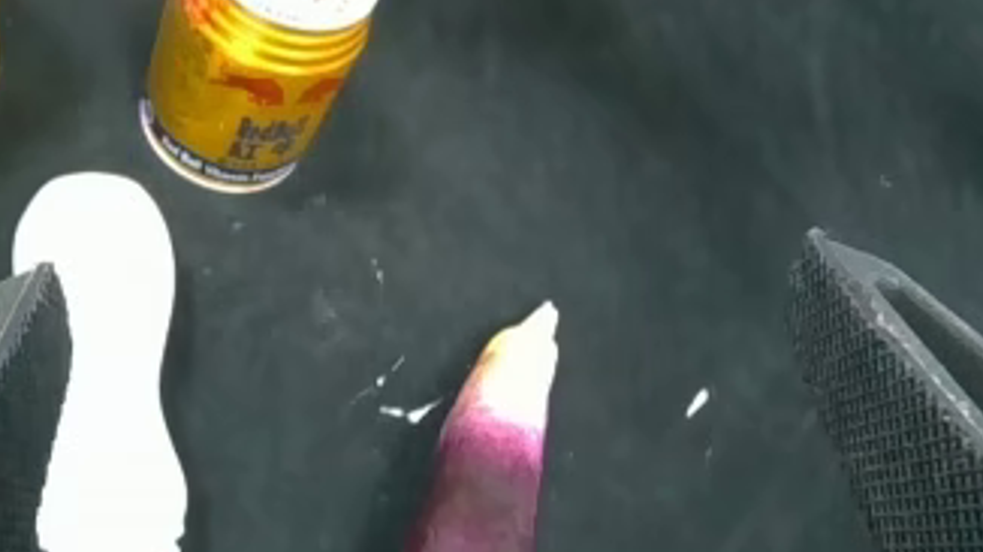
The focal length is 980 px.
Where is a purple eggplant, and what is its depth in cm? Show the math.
Position in the image: (477, 529)
Edges: (422, 507), (535, 540)
Apparent size = √((535 - 422)² + (540 - 507)²) = 118 px
Actual size ≈ 3.6 cm
Depth = focal length × actual size / apparent size = 980 × 3.6 / 118 = 29.9 cm
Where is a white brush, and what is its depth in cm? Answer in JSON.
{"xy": [104, 429], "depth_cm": 27.9}
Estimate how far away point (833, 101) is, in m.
0.525
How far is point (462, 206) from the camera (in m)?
0.394
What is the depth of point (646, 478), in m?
0.370
